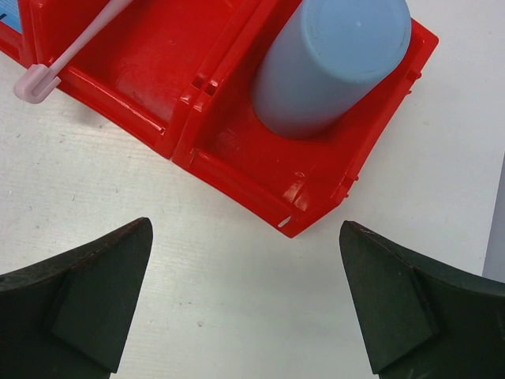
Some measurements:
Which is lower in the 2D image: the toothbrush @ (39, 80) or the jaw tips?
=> the jaw tips
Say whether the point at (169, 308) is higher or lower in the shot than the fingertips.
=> lower
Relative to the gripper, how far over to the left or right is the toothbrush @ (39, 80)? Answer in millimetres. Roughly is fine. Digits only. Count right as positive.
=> -145
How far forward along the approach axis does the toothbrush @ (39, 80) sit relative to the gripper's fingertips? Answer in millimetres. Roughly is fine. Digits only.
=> 115
